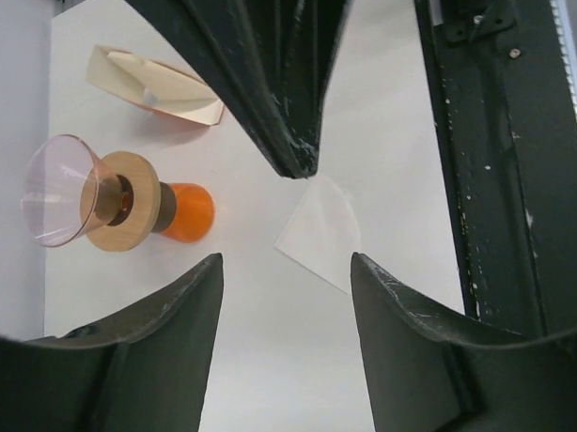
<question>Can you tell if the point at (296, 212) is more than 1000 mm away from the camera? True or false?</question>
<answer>false</answer>
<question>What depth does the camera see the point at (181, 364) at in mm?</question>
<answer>Roughly 94 mm from the viewpoint.</answer>
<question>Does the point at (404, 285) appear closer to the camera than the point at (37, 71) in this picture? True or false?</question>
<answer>true</answer>
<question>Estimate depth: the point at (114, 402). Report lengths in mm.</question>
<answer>I'd say 62 mm.</answer>
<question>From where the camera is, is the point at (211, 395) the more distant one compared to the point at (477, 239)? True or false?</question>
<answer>true</answer>
